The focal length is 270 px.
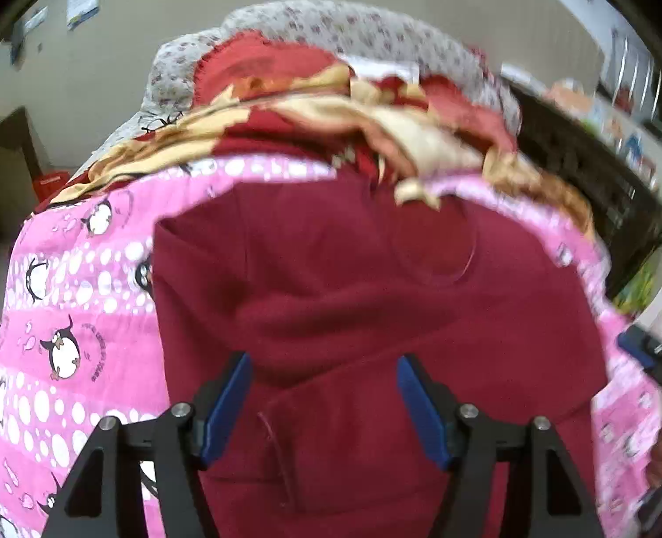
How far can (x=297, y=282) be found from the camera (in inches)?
7.12

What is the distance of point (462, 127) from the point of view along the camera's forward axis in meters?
0.33

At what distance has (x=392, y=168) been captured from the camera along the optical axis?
0.818ft

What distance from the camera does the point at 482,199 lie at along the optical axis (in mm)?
279

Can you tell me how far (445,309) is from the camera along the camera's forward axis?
18.8 cm

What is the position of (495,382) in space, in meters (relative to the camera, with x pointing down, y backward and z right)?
(0.082, -0.160, 0.123)

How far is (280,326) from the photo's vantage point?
15.9 cm

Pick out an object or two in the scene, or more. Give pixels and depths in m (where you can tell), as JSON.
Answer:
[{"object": "dark red garment", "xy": [356, 293], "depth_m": 0.179}, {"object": "grey floral pillow", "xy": [334, 25]}]

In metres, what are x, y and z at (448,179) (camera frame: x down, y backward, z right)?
(-0.110, -0.294, 0.142)

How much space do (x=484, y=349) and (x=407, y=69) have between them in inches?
31.35

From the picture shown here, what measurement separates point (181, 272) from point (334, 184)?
0.14 metres

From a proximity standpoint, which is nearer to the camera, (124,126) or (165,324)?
(165,324)

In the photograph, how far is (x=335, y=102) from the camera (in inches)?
10.90

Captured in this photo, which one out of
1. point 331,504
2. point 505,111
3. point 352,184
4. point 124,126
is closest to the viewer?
point 331,504

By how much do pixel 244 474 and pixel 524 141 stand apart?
145.8 centimetres

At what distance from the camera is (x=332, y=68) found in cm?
36.9

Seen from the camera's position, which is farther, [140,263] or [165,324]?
[140,263]

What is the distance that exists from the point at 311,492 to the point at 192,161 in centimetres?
29.6
